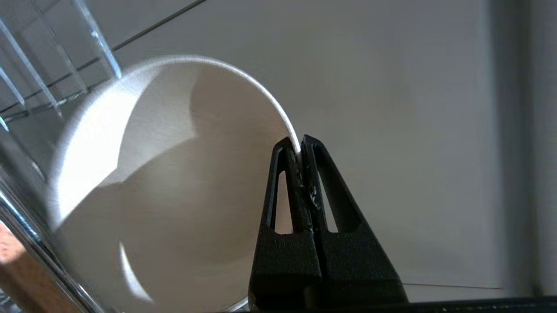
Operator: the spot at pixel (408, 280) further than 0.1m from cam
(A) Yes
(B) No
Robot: (A) Yes
